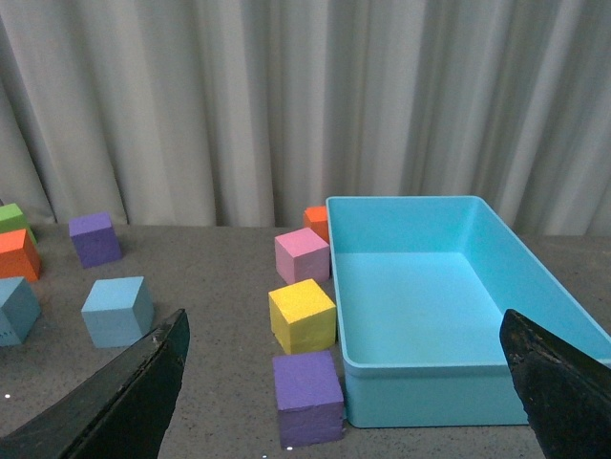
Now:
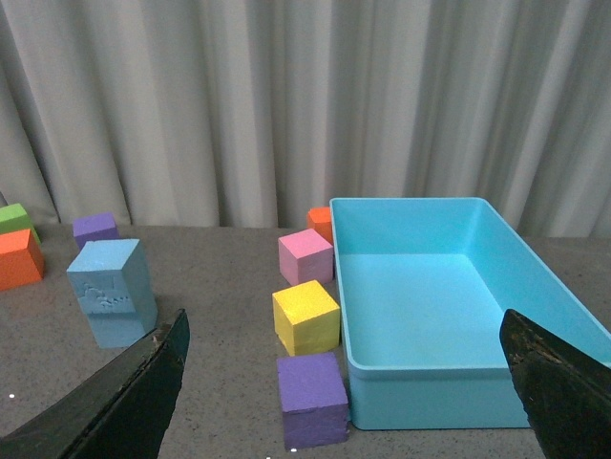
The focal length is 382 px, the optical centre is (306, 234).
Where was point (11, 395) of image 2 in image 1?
[7, 395]
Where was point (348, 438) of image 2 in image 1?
[344, 436]
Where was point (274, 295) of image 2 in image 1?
[270, 293]
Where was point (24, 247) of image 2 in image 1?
[20, 247]
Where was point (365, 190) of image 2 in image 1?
[361, 189]
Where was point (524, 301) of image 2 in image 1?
[520, 299]
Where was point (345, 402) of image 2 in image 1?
[340, 400]
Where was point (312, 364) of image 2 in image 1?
[308, 363]
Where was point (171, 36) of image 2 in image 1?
[166, 36]
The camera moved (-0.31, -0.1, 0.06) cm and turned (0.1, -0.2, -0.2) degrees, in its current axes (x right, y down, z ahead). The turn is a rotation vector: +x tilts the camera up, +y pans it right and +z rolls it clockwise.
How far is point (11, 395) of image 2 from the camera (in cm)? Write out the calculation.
In image 1: (7, 395)
Lens distortion: small
Without the rotation = (7, 395) rotated by (-0.1, 0.2, 0.2) degrees = (8, 394)
Shift in x = 8 - 11 = -3 px, too small to triangulate
Depth ≈ 40.5 cm
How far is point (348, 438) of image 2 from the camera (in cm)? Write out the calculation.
In image 1: (344, 436)
Lens distortion: small
Without the rotation = (344, 436) rotated by (-0.1, 0.2, 0.2) degrees = (345, 437)
Shift in x = 345 - 348 = -3 px, too small to triangulate
Depth ≈ 36.3 cm
